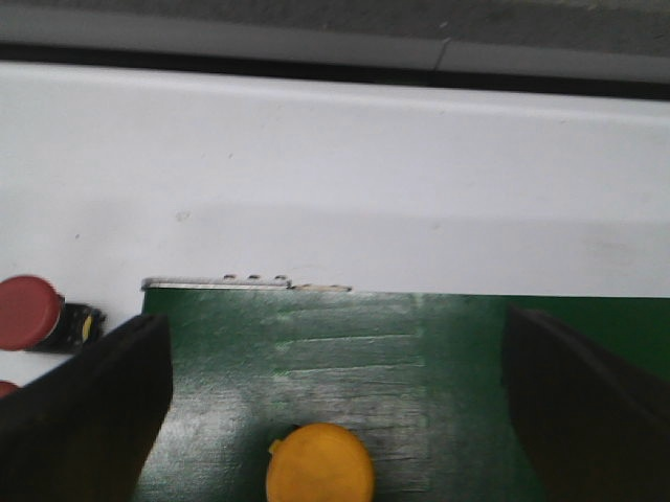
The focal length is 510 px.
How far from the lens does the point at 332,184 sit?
373 mm

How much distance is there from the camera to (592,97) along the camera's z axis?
16.36 inches

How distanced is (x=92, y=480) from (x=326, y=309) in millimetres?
198

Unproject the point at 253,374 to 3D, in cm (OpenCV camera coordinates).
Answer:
(-4.1, 7.4, 25.8)

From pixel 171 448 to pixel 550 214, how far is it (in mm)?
290

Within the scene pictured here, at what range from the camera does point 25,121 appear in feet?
1.229

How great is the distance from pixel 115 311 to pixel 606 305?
29.1cm

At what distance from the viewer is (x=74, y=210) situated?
0.352m

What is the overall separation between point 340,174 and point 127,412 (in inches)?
11.85

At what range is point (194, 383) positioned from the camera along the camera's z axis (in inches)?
10.05

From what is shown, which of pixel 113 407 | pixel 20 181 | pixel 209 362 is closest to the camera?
pixel 113 407

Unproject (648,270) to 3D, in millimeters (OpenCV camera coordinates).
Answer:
(219, 30, 363)

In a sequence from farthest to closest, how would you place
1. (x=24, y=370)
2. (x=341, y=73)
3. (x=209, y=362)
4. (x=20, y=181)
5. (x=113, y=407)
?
(x=341, y=73)
(x=20, y=181)
(x=24, y=370)
(x=209, y=362)
(x=113, y=407)

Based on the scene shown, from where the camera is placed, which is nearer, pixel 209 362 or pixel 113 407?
pixel 113 407

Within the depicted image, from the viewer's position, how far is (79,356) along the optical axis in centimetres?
8.4

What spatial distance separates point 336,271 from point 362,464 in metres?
0.167

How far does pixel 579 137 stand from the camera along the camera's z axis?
1.317 ft

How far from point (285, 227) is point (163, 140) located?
4.41 inches

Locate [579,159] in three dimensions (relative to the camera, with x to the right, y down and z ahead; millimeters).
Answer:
(186, -52, 394)

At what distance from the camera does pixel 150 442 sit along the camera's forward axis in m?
0.095

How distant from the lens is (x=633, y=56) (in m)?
0.378

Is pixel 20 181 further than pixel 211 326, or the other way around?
pixel 20 181

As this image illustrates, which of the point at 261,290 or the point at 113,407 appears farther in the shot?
the point at 261,290
